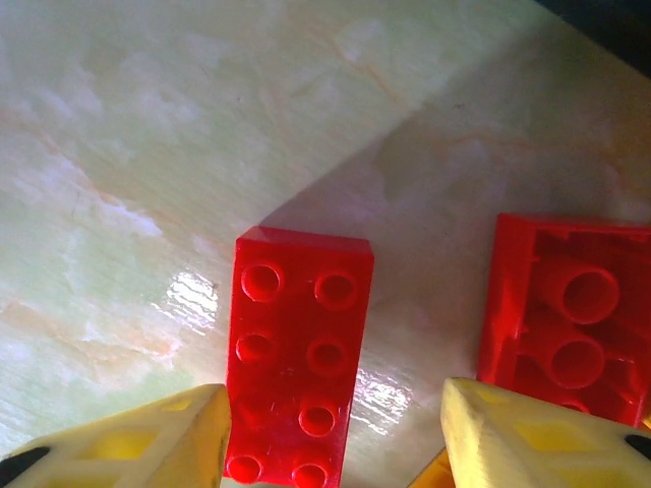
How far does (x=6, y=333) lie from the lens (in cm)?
11.6

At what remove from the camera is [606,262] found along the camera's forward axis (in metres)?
0.09

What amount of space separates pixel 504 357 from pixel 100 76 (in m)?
0.12

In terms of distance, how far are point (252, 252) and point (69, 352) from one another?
2.88 inches

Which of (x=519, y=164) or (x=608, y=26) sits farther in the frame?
(x=519, y=164)

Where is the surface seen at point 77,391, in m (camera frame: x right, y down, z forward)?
(-0.076, 0.045, 0.120)

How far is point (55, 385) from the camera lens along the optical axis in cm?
11.9

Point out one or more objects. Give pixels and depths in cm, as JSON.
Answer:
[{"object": "red two-by-four brick", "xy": [297, 356], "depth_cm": 9.3}, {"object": "upturned red brick", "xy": [570, 325], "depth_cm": 8.9}]

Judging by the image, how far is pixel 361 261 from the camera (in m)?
0.09

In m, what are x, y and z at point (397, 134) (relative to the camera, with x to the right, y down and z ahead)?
(0.018, -0.028, 0.101)

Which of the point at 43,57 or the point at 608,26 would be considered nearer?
the point at 608,26

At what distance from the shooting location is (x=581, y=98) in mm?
98

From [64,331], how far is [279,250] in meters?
0.08

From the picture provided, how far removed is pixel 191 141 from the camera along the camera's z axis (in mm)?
103

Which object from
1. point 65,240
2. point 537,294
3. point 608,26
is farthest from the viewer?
point 65,240

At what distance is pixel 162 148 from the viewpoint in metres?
0.10

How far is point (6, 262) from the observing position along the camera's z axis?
11.2 cm

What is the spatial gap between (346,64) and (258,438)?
0.10 metres
